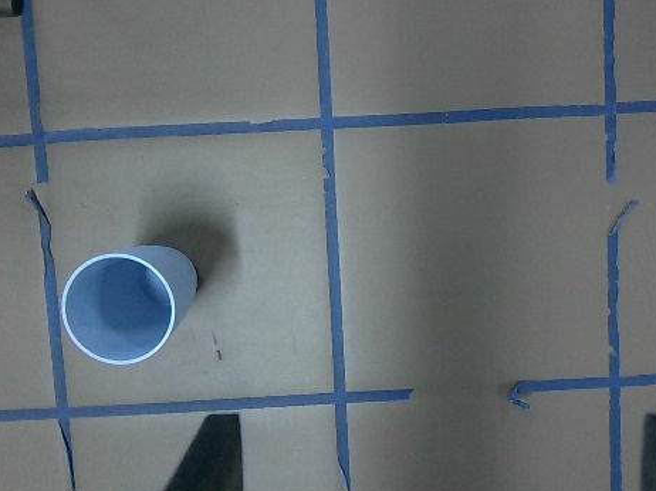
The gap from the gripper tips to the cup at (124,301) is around 17.4 inches.
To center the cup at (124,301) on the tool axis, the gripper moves 9.0 inches to the left and 2.8 inches down.
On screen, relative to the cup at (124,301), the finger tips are lower.
